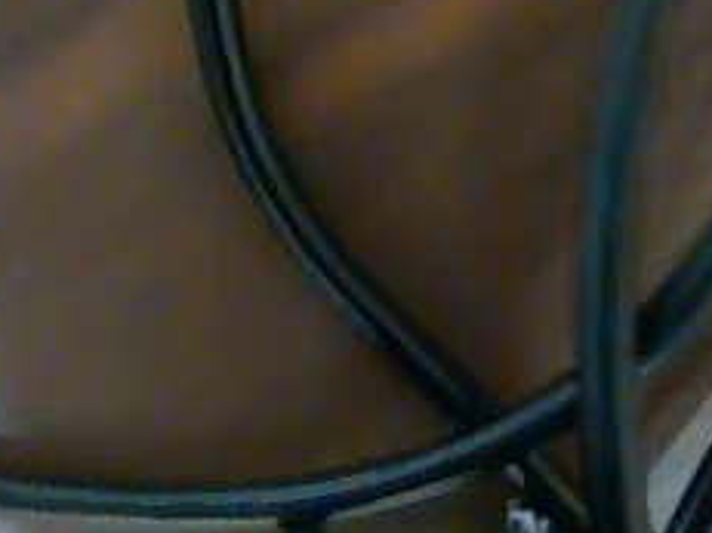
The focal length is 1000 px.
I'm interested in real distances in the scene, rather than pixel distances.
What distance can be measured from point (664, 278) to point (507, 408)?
2.0 centimetres

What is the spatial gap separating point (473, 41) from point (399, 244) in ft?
0.066

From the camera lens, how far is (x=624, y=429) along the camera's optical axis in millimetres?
93

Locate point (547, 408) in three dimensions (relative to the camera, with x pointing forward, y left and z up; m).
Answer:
(0.096, -0.018, -0.014)

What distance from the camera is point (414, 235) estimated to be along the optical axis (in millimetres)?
95

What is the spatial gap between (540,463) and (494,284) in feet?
0.062

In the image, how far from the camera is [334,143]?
0.093 meters

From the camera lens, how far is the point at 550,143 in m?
0.092

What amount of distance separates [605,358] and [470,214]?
0.73 inches

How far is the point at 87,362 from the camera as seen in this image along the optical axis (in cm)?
9.9

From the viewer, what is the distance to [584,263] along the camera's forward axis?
0.093m

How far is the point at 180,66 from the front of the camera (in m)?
0.092

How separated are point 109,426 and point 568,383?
0.045m

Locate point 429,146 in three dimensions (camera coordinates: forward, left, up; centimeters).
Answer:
(9.2, -0.7, 1.1)

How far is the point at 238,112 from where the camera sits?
0.091m

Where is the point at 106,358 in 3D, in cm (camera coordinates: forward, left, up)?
(9.9, 2.4, -0.9)

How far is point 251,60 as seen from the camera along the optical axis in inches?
3.59
